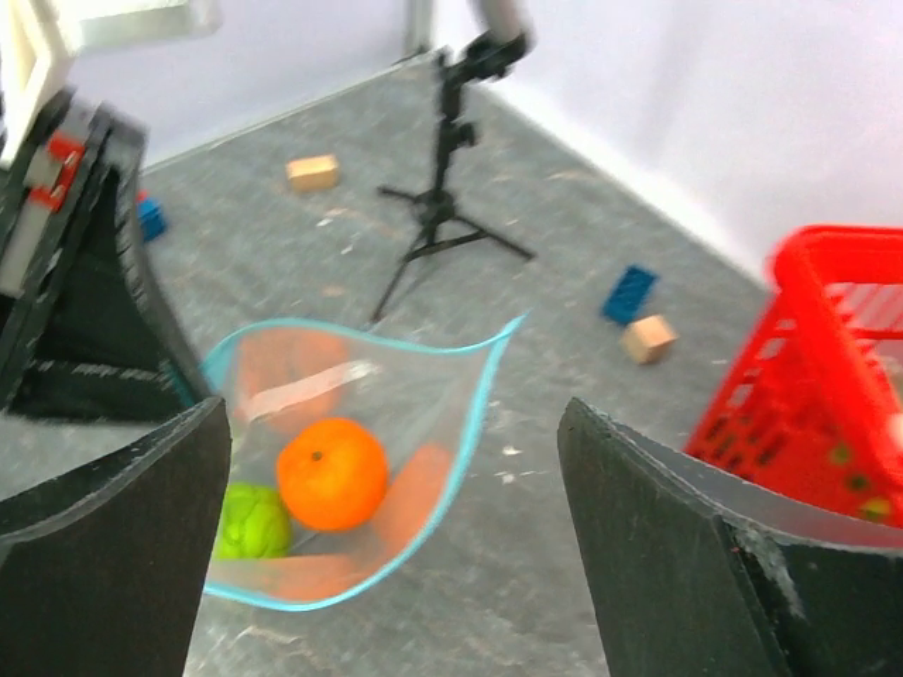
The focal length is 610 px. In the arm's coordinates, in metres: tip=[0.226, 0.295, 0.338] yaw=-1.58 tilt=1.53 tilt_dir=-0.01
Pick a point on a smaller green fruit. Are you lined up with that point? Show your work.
Smaller green fruit: at (256, 521)
Spot straight below the gripper: (370, 655)
Error right in the picture ≈ -0.078 m
Error up in the picture ≈ 0.066 m
Picture right, in the arm's axes = (cos(yaw), sin(yaw)) = (cos(-1.58), sin(-1.58)) = (-0.009, -1.000)
Picture up, in the arm's axes = (-sin(yaw), cos(yaw)) = (1.000, -0.009)
Move = error right × picture right + error up × picture up = -0.078 × (-0.009, -1.000) + 0.066 × (1.000, -0.009) = (0.067, 0.077) m
Target = tip + move = (0.226, 0.295) + (0.067, 0.077) = (0.293, 0.372) m
Distance to move = √(0.067² + 0.077²) = 0.102 m
Lined up (within 0.02 m)? 0.102 ≥ 0.02, so no
